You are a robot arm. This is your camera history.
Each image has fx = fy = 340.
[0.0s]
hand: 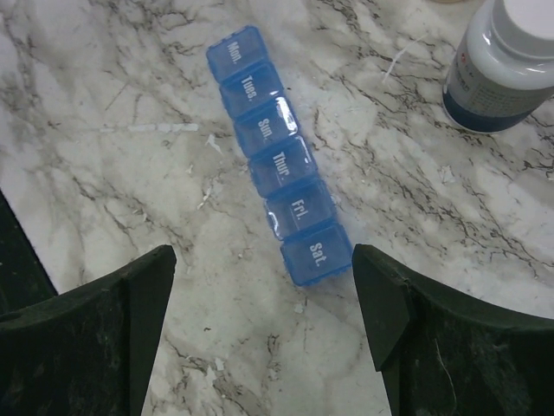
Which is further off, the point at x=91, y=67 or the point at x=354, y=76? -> The point at x=91, y=67.
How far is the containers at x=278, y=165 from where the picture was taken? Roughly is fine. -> Around 21 cm.
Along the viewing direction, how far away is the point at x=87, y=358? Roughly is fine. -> Around 8 cm.
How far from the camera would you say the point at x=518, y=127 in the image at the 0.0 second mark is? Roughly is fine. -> Around 20 cm.
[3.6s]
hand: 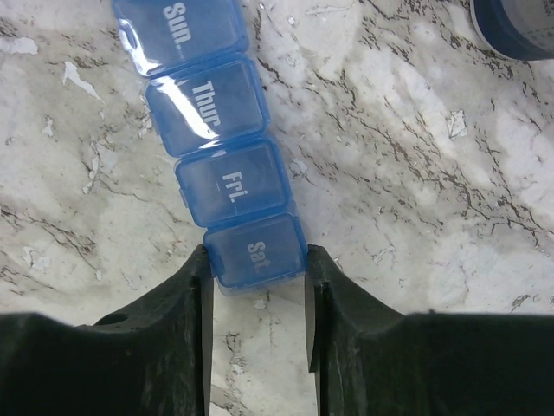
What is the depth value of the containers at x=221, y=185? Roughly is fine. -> Around 12 cm.
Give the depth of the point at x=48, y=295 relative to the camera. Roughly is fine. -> Around 18 cm.
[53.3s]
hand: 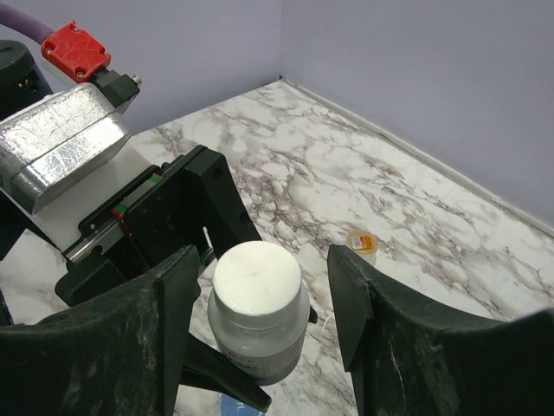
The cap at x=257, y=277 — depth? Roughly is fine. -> Around 15 cm.
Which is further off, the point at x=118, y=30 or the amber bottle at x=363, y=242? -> The point at x=118, y=30.
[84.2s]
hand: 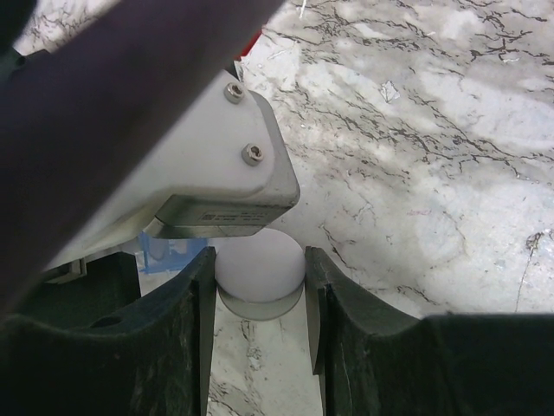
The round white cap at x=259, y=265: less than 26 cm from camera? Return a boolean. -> True
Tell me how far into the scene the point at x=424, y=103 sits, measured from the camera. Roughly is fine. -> Around 17 cm.
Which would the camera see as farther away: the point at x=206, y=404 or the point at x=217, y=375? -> The point at x=217, y=375.
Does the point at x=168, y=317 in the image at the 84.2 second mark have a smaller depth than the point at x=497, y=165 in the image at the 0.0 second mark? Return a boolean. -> True
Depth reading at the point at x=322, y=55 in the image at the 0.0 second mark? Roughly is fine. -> Around 23 cm.
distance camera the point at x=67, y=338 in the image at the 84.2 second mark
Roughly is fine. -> Around 4 cm.
